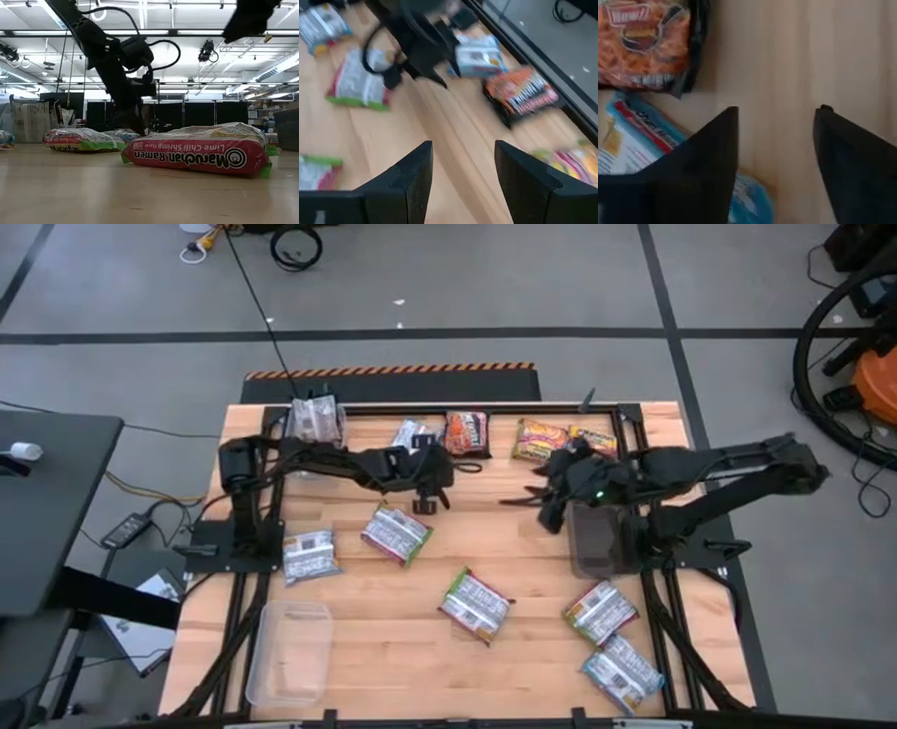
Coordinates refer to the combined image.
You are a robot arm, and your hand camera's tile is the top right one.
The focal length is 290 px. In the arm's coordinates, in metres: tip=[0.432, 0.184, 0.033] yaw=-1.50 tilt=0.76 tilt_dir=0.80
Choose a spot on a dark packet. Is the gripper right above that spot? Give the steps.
Dark packet: pixel (628, 6)
Where the gripper would land: (815, 122)
Gap right in the picture ≈ -0.091 m
Gap up in the picture ≈ 0.065 m
Picture right, in the arm's axes = (cos(yaw), sin(yaw)) = (cos(-1.50), sin(-1.50)) = (0.071, -0.997)
Picture up, in the arm's axes = (-sin(yaw), cos(yaw)) = (0.997, 0.071)
Move = gap right * picture right + gap up * picture up = -0.091 * (0.071, -0.997) + 0.065 * (0.997, 0.071) = (0.058, 0.095) m
New position = tip + move = (0.432, 0.184) + (0.058, 0.095) = (0.490, 0.279) m
Distance to move = sqrt(0.058^2 + 0.095^2) = 0.111 m
Lined up (within 0.02 m)? 0.111 >= 0.02, so no
